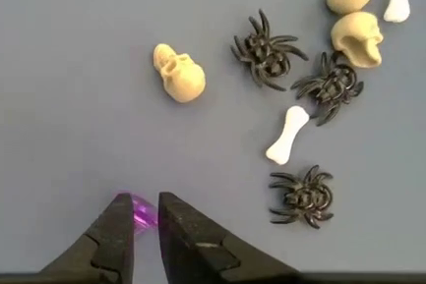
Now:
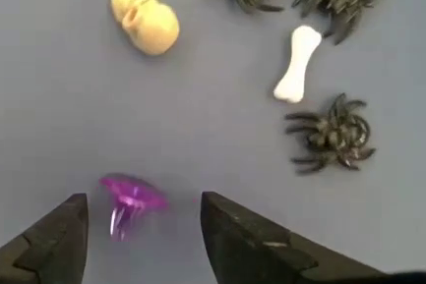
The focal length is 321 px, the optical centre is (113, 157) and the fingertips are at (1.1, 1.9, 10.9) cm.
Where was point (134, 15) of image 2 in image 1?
[172, 67]
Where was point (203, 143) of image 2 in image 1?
[202, 182]
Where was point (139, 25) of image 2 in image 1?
[174, 76]
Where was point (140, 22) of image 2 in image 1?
[176, 74]
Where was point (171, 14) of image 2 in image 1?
[202, 74]
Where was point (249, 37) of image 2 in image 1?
[255, 105]
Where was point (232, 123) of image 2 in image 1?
[229, 170]
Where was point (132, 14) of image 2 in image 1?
[171, 65]
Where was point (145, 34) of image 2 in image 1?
[177, 84]
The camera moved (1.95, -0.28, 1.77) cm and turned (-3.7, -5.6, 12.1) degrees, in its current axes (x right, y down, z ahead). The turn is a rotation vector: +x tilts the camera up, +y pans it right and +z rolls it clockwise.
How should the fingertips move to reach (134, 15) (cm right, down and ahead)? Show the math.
Match in image 1: (172, 67)
Lens distortion: small
Corrected for the turn = (172, 67) rotated by (3.7, 5.6, -12.1) degrees = (183, 28)
Parallax in x = 183 - 134 = 49 px
Pixels from centre = 183 - 113 = 70 px
Depth = (focal length * move right - pixels from centre * move ahead) / parallax = (321 * 1.95 - 70 * 1.77) / 49 = (625.95 - 123.9) / 49 = 502.05 / 49 = 10.2 cm
Right of the camera = (x - centre x) * depth / focal length = (134 - 113) * 10.2 / 321 = 0.7 cm
Down from the camera = (y - centre y) * depth / focal length = (15 - 157) * 10.2 / 321 = -4.5 cm
From the fingertips = (right, down, depth) - fingertips = (0.7, -4.5, 10.2) - (1.1, 1.9, 10.9) = (-0.4, -6.4, -0.7) cm
Between the fingers? no
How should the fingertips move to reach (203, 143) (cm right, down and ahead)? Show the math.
Match in image 1: (202, 182)
Lens distortion: small
Corrected for the turn = (202, 182) rotated by (3.7, 5.6, -12.1) degrees = (238, 139)
Parallax in x = 238 - 203 = 35 px
Pixels from centre = 238 - 113 = 125 px
Depth = (focal length * move right - pixels from centre * move ahead) / parallax = (321 * 1.95 - 125 * 1.77) / 35 = (625.95 - 221.25) / 35 = 404.7 / 35 = 11.6 cm
Right of the camera = (x - centre x) * depth / focal length = (203 - 113) * 11.6 / 321 = 3.3 cm
Down from the camera = (y - centre y) * depth / focal length = (143 - 157) * 11.6 / 321 = -0.5 cm
From the fingertips = (right, down, depth) - fingertips = (3.3, -0.5, 11.6) - (1.1, 1.9, 10.9) = (2.2, -2.4, 0.7) cm
Between the fingers? no
